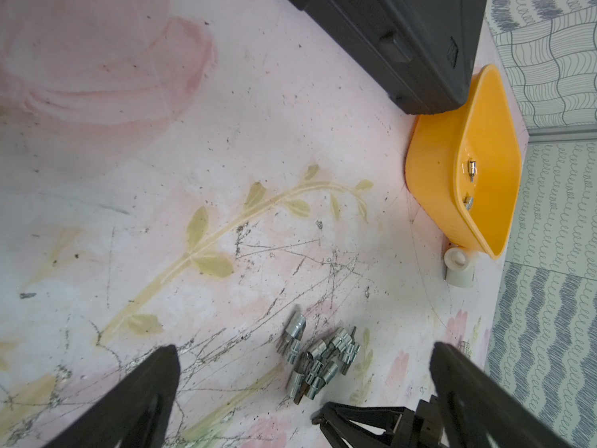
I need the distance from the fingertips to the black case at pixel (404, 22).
20.7 cm
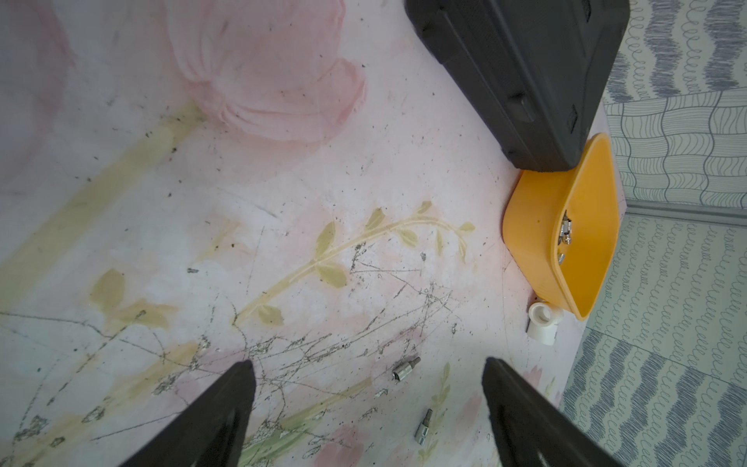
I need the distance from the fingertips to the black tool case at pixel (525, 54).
21.5 cm
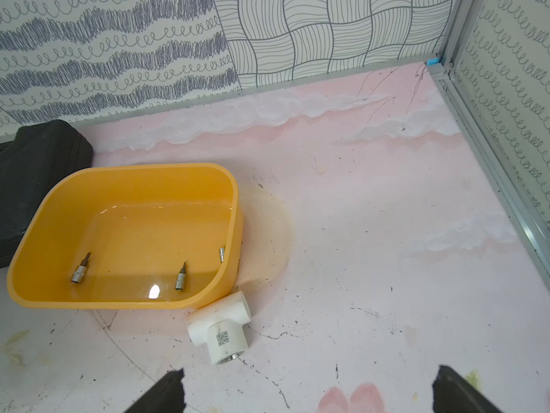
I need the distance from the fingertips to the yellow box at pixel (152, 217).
35.5 cm
